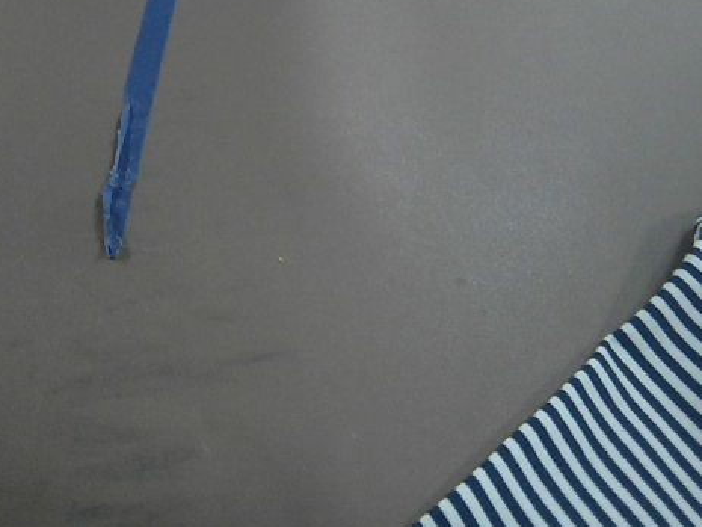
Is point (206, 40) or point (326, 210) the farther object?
point (206, 40)

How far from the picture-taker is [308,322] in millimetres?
196

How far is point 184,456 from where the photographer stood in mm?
171

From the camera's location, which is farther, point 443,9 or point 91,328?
point 443,9

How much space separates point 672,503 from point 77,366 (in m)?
0.16

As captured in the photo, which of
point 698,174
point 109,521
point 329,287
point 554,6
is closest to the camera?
point 109,521

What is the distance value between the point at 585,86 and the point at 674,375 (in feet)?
0.38

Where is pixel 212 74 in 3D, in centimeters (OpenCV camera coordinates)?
(-4.7, -6.4, 23.4)

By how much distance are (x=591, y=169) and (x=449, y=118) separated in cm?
5.2

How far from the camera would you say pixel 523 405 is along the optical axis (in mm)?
199

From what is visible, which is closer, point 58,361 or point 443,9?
point 58,361

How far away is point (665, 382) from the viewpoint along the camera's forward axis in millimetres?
213

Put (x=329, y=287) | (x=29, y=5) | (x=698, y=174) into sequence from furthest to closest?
(x=698, y=174) > (x=29, y=5) > (x=329, y=287)

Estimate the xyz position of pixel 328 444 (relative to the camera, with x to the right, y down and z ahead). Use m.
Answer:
(-0.006, 0.046, 0.181)

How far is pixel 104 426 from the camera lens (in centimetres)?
17.0

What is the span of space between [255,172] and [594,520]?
0.443ft

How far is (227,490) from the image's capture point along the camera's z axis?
0.557 ft

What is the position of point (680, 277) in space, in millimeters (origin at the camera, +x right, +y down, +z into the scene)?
(101, 4, 223)

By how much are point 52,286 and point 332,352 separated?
0.08 m

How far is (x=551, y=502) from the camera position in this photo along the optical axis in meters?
0.19

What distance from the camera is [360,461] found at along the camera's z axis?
181mm

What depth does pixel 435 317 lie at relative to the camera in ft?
0.68

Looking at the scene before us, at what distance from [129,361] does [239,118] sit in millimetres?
89
